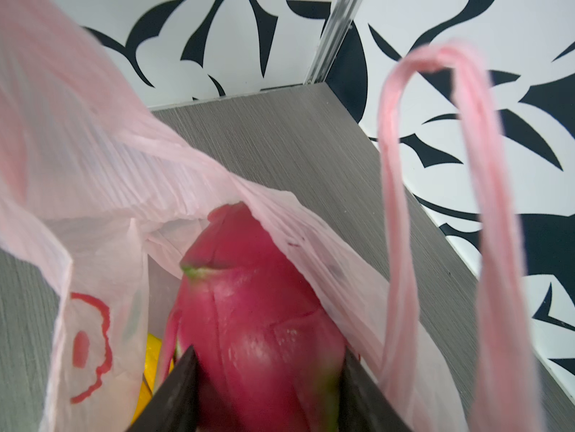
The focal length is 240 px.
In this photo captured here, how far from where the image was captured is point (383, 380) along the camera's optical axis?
0.298 ft

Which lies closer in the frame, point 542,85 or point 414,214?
point 542,85

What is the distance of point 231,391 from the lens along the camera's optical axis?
6.7cm

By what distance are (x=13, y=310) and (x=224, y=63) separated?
46.1 centimetres

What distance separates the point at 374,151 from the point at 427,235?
181mm

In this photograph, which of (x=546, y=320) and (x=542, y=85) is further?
(x=546, y=320)

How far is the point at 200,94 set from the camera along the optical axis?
18.95 inches

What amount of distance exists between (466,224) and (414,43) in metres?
0.310

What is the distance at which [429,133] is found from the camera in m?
0.463

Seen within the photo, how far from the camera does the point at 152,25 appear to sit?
0.347m

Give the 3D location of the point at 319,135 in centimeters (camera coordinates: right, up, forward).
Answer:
(5.9, 14.4, 47.3)

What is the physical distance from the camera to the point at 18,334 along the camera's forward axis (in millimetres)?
208

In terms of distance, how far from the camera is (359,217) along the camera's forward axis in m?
0.414

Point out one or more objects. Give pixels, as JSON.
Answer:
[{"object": "magenta dragon fruit", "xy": [258, 317]}]

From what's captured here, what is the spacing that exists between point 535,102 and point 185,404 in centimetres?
49.7

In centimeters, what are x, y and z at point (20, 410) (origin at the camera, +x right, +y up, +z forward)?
(-23.3, -15.9, 18.8)

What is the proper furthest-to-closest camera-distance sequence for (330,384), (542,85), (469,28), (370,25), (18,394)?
1. (370,25)
2. (469,28)
3. (542,85)
4. (18,394)
5. (330,384)

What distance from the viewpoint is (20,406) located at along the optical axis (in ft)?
0.621
